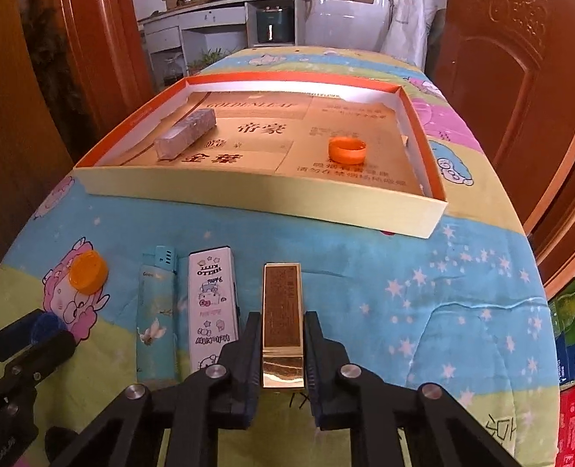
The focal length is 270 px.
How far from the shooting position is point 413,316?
0.414 ft

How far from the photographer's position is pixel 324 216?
0.17 meters

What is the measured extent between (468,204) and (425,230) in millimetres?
73

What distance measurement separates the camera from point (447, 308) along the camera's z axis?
128mm

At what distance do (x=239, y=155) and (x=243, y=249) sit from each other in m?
0.09

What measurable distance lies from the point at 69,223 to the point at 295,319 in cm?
22.1

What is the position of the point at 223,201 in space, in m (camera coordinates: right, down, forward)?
(-0.043, -0.022, 0.176)

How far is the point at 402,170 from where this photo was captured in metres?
0.19

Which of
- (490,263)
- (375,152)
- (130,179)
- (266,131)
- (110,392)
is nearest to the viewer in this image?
(110,392)

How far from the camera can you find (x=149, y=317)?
11.8cm

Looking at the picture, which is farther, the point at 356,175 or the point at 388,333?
the point at 356,175

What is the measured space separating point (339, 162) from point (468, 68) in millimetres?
900

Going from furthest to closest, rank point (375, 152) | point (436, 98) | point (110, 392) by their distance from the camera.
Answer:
point (436, 98), point (375, 152), point (110, 392)

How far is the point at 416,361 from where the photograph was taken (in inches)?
4.33

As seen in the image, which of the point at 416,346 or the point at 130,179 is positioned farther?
the point at 130,179

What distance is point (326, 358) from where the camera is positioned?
0.08 metres

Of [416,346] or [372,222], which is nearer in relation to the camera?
[416,346]

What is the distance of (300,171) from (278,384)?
14.1cm

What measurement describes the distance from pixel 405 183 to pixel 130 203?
215 mm

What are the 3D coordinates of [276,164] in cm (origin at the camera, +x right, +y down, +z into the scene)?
(-0.8, -5.2, 19.7)

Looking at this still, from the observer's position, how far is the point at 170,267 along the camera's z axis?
141 mm

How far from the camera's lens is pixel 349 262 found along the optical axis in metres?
0.15

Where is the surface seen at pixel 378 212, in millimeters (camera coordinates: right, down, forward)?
(55, -13, 154)
